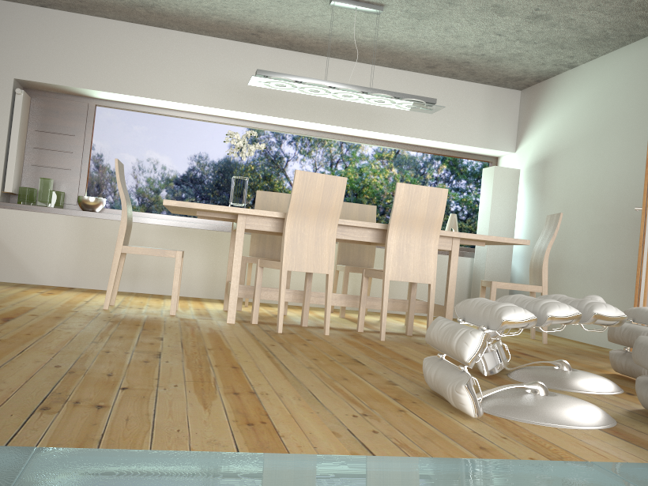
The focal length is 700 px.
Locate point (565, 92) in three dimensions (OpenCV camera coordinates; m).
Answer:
(2.25, -1.41, 6.43)

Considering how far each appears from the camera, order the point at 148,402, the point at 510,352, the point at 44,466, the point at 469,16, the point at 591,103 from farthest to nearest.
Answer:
1. the point at 591,103
2. the point at 469,16
3. the point at 510,352
4. the point at 148,402
5. the point at 44,466

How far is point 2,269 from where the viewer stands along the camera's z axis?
624 centimetres

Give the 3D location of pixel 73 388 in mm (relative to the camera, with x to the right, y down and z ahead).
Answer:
(-796, 462, 2267)

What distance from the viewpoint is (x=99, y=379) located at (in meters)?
2.44

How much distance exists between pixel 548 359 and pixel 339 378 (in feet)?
6.26

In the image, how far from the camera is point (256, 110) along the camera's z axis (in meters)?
6.71

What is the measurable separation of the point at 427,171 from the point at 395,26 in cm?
212

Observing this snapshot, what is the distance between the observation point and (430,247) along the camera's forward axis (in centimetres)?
458

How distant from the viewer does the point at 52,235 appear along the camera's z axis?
6.32 metres

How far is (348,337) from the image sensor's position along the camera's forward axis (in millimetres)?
4492

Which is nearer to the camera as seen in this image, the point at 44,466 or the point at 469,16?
the point at 44,466

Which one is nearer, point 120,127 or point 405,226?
point 405,226

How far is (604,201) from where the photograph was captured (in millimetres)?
5673

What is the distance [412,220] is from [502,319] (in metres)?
2.24

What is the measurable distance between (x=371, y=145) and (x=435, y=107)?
2.04 metres

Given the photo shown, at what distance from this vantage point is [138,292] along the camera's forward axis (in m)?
6.48

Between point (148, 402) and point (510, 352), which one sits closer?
point (148, 402)

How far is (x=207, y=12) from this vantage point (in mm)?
5929

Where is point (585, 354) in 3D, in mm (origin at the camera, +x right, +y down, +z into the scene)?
(1819, 777, 4817)

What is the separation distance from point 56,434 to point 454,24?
15.5ft

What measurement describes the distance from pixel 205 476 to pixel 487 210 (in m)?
5.69

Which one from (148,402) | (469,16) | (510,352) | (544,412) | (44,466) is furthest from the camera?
(469,16)
